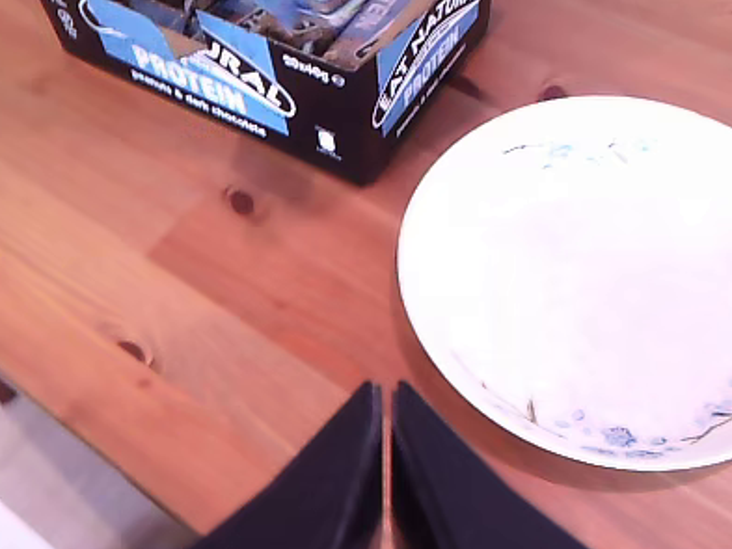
Which is nearest the camera out of point (440, 302) and point (246, 196)? point (440, 302)
Can you tell me whether point (420, 430) or point (114, 384) is closer to the camera? point (420, 430)
How far is point (550, 321) away from point (420, 430) in mm? Number only. 296
200 mm — is point (386, 41) closer than that to the camera? No.
